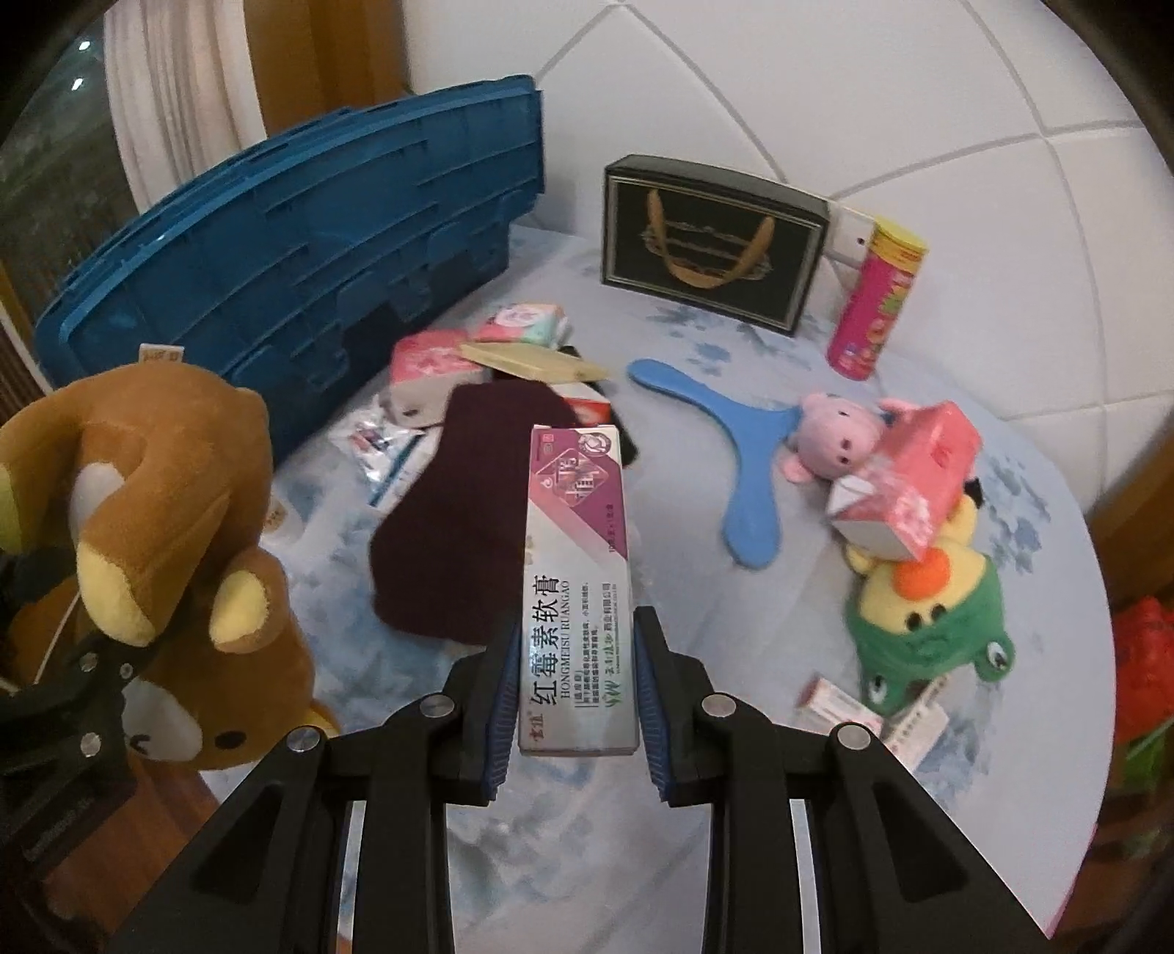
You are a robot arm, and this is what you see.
**To place a cup beside the green-yellow frog plush seen at x=925, y=624 on the side away from the blue boomerang, should it go right or left of the green-yellow frog plush seen at x=925, y=624 in the image?
Options: right | left**
right

**Which side of centre would the green-yellow frog plush seen at x=925, y=624 appear on in a copy of this photo wrongly mirrored left-to-right twice, right or left?
Options: left | right**
right

